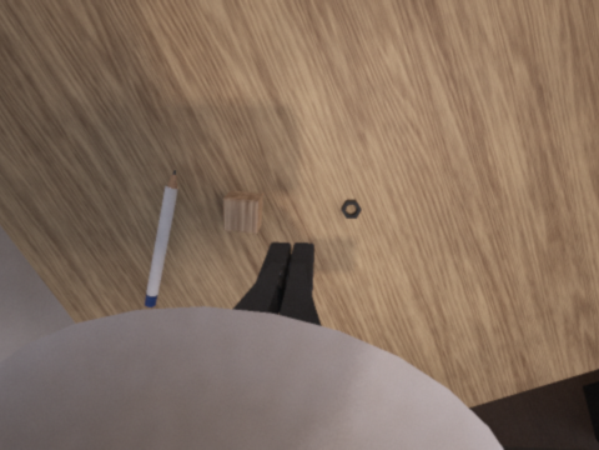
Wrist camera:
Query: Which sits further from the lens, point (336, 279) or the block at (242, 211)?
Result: point (336, 279)
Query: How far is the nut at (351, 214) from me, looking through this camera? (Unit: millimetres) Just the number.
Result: 252
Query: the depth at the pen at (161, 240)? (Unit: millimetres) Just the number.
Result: 261
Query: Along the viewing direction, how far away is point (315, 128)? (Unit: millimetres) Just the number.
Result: 237
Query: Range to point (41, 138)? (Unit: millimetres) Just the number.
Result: 250
